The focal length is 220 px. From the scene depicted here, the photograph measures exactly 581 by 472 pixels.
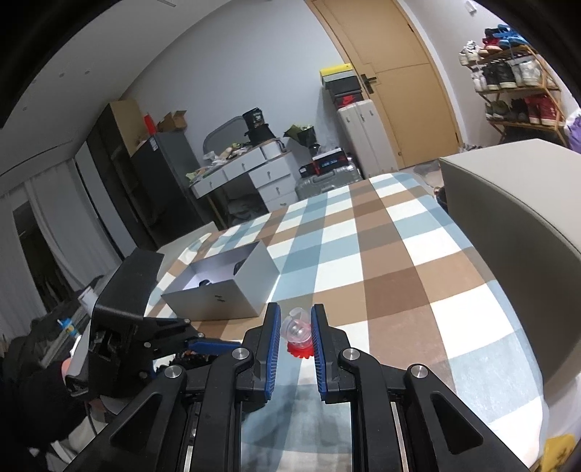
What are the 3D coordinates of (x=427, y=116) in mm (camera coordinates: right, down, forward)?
(1283, -1329, 1607)

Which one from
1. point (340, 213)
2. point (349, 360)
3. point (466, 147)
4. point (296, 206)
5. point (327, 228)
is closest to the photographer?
point (349, 360)

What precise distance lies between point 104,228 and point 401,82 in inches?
161.59

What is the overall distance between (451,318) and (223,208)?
2376mm

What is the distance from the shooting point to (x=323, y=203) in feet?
1.862

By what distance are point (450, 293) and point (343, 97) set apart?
5.786 ft

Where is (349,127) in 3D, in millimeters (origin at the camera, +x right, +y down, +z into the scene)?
(390, -909, 1423)

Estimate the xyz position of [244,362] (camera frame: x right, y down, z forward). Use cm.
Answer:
(-1.8, 3.9, 7.2)

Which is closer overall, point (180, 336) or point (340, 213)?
point (180, 336)

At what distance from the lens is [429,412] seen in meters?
0.044

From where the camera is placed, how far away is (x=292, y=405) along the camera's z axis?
154 millimetres

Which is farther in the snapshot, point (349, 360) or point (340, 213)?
point (340, 213)

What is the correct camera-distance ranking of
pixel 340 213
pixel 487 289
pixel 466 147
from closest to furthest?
pixel 487 289 < pixel 340 213 < pixel 466 147

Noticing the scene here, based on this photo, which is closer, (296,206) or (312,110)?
(296,206)

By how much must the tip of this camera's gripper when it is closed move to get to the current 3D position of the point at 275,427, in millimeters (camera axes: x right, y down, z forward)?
(-18, 105, 10)

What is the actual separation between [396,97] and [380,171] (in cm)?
90.5

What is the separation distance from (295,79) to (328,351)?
2.304m

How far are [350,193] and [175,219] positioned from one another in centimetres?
212.9

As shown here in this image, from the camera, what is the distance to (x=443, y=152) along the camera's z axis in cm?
175.3

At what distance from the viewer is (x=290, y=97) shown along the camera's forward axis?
69.77 inches

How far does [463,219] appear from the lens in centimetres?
33.0

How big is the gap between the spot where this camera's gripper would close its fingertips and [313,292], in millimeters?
150

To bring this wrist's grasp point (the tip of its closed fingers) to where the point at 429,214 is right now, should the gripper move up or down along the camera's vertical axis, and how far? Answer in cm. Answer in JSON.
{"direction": "up", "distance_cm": 9.7}

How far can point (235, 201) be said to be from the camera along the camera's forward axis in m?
2.200

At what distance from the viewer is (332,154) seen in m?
1.399

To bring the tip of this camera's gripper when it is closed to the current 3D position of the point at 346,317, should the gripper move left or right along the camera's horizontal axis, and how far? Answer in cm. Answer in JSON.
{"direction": "right", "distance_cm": 5.0}

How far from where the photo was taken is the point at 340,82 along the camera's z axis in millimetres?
1341
